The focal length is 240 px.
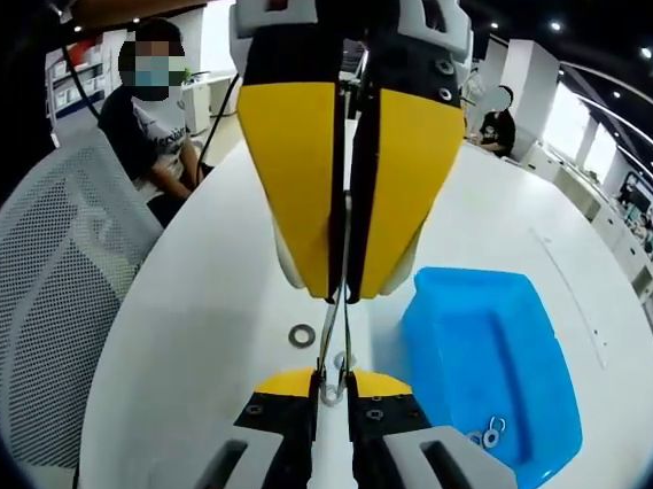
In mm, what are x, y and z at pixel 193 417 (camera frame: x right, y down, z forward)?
(-89, 110, 111)

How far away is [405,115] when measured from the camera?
44mm

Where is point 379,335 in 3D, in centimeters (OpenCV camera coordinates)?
(4.0, 7.0, 17.4)

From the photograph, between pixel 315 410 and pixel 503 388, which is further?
pixel 503 388

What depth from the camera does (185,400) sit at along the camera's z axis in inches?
4.65

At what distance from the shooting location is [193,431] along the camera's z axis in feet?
0.34

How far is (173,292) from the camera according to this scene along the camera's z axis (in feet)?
0.60

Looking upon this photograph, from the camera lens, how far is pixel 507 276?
0.16 m

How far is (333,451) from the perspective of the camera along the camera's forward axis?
0.11 meters

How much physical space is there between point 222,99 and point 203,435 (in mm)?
4231

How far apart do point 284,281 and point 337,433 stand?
12.9cm

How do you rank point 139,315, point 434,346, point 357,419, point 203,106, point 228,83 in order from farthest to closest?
point 228,83
point 203,106
point 139,315
point 434,346
point 357,419

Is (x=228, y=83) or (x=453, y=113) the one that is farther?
(x=228, y=83)

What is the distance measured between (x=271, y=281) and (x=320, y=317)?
0.176ft

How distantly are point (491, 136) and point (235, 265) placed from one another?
2297 millimetres

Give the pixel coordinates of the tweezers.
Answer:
(336, 324)

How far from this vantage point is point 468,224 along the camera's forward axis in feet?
1.00

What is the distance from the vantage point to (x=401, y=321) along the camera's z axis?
0.601ft
